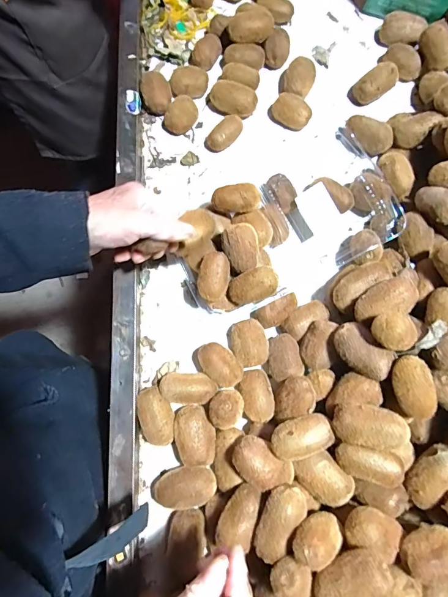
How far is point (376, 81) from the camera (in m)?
0.56
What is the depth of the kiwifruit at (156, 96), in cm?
56.3
